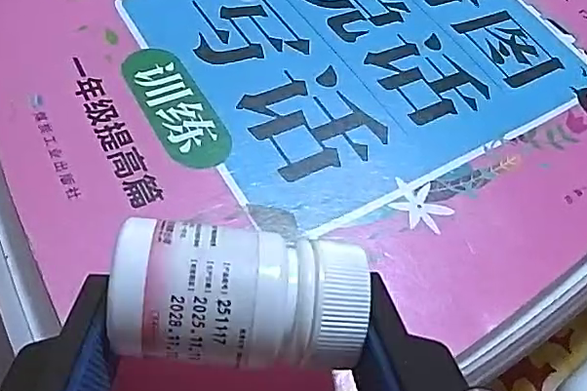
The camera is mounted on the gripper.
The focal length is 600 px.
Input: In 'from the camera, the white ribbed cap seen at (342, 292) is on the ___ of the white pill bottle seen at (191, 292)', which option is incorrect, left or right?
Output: left
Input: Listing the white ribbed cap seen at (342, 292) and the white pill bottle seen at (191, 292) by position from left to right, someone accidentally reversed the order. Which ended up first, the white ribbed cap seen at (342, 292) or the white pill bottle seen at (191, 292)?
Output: the white ribbed cap
